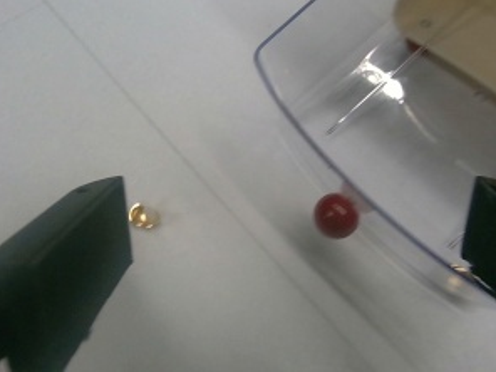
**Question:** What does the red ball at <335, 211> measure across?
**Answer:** Looks like 16 millimetres.

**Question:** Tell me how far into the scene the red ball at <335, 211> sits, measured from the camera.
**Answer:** 133 millimetres.

